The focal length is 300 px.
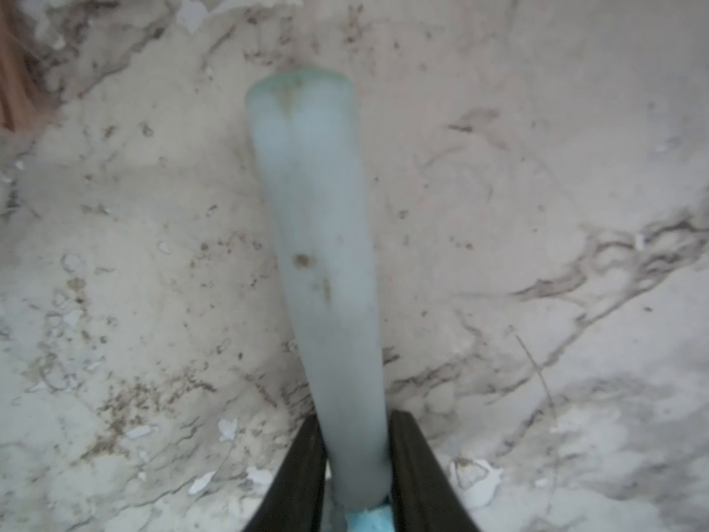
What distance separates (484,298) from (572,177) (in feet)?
0.125

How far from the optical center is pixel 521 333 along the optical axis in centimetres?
9.0

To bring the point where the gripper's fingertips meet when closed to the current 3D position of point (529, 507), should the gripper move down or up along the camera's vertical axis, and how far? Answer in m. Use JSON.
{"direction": "down", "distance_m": 0.025}

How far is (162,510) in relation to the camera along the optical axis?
0.102 meters

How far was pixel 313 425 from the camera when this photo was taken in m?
0.084

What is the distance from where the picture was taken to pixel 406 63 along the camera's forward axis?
0.077 metres

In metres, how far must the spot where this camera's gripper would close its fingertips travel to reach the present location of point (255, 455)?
0.033

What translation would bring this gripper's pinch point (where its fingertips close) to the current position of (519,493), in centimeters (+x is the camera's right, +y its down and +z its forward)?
(5.5, 2.0, 0.4)

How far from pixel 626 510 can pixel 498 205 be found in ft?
0.348

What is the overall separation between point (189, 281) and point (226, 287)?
0.011 meters

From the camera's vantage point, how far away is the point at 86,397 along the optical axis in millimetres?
94

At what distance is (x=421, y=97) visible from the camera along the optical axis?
0.078 metres

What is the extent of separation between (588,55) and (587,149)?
0.071 feet

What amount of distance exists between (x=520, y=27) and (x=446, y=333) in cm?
7.7

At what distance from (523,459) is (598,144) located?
0.298ft

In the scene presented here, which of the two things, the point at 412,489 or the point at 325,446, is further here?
the point at 325,446

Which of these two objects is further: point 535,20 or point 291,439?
point 291,439

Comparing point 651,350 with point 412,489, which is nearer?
point 412,489

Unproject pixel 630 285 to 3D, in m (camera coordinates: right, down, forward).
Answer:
(0.080, 0.005, 0.087)

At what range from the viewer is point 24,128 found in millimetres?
79

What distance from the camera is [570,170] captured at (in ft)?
0.266

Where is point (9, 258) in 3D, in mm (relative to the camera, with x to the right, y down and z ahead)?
(-102, -2, 86)

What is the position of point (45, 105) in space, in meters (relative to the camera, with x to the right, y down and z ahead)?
(-0.083, -0.040, 0.078)

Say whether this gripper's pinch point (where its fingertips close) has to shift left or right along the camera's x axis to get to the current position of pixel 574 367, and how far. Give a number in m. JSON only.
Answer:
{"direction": "right", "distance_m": 0.067}

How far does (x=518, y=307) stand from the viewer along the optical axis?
0.088m
